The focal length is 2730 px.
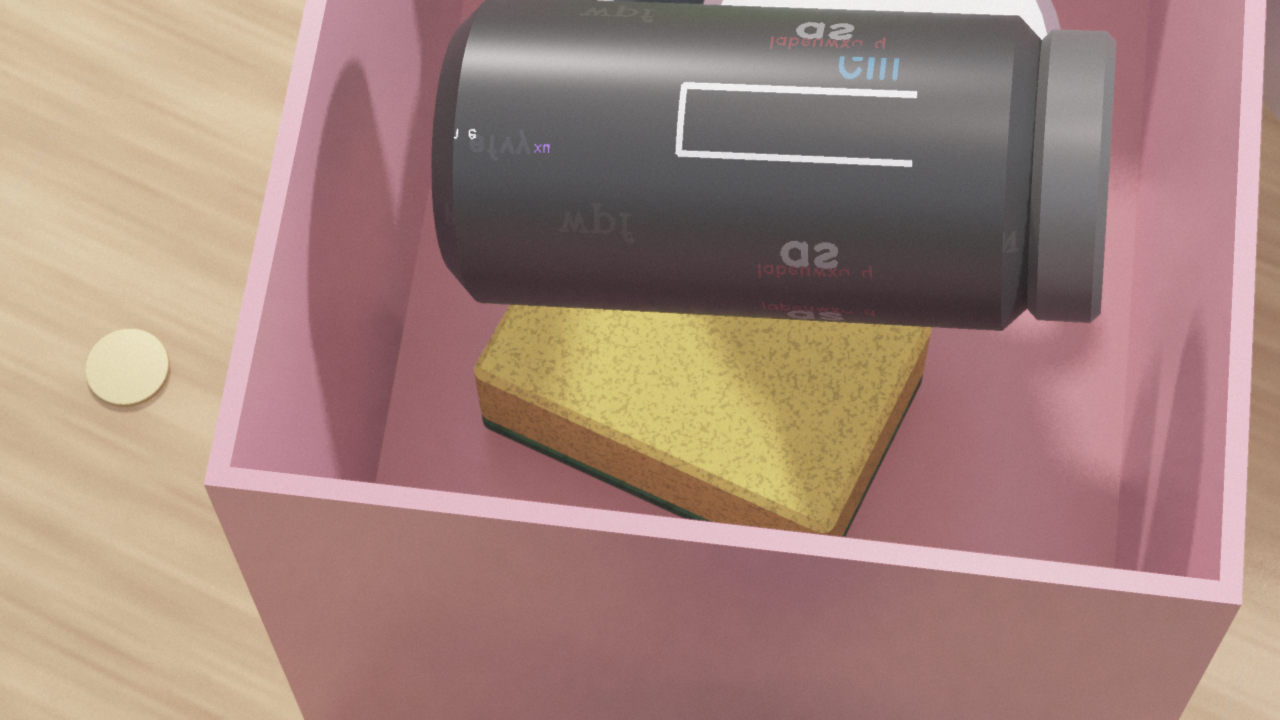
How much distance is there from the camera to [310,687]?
0.643 m

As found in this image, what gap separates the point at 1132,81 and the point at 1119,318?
0.240ft

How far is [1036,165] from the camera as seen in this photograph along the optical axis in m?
0.540

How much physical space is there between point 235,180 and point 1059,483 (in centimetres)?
23.9

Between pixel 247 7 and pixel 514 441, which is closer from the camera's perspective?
pixel 514 441

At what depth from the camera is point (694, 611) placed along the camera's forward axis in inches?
22.03

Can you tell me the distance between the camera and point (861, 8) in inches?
24.13

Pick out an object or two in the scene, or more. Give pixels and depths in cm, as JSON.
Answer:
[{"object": "sponge", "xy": [707, 407], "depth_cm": 67.5}, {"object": "coin", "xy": [127, 367], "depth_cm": 72.6}]

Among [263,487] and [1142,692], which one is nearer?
[263,487]

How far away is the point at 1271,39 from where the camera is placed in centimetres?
73.7

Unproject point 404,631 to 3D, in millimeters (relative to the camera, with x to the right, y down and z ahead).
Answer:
(-51, 59, 596)

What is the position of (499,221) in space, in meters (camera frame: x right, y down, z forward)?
(-0.029, -0.028, 0.558)

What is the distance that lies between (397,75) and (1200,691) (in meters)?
0.253

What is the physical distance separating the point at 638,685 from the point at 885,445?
0.387ft

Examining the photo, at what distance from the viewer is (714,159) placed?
1.793ft

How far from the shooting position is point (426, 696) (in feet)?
2.092

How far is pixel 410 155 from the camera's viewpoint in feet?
2.322

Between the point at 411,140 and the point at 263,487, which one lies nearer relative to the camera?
the point at 263,487
